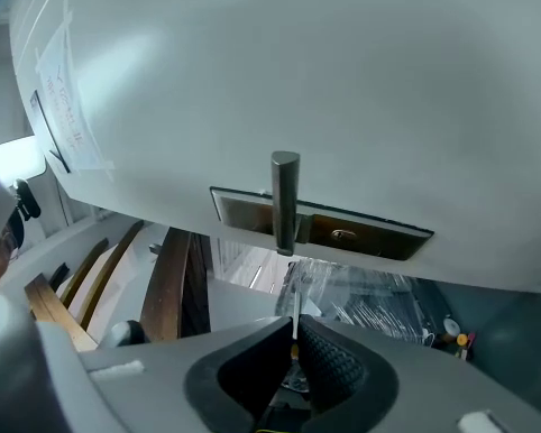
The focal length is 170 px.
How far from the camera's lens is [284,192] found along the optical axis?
0.435 feet

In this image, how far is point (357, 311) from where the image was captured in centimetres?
66.6

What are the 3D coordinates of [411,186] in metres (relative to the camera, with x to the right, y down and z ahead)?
(0.152, -0.038, 0.149)

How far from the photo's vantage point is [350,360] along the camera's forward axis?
5.1 centimetres

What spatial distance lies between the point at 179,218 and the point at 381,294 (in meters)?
0.980

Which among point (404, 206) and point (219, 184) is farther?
point (219, 184)

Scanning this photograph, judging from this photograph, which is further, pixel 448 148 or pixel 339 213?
pixel 339 213

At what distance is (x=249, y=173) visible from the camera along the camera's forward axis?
21.5cm

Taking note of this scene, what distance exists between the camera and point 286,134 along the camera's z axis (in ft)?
0.547

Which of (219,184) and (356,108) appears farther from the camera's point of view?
(219,184)

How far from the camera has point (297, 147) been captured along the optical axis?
0.172 m

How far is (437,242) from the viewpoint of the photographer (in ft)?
0.572

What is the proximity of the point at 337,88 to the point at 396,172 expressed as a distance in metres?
0.101

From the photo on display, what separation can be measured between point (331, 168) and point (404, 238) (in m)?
0.137

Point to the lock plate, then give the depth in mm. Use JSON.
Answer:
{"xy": [387, 241], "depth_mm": 197}

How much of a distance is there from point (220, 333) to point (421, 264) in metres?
0.312

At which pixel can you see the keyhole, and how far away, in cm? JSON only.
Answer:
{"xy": [344, 235], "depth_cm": 21.6}

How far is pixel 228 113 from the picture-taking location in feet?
0.561

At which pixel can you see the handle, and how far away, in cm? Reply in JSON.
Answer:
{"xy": [285, 199], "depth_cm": 13.5}

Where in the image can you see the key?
(294,311)

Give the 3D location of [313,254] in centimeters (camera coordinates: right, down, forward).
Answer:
(7.4, 6.5, 28.2)
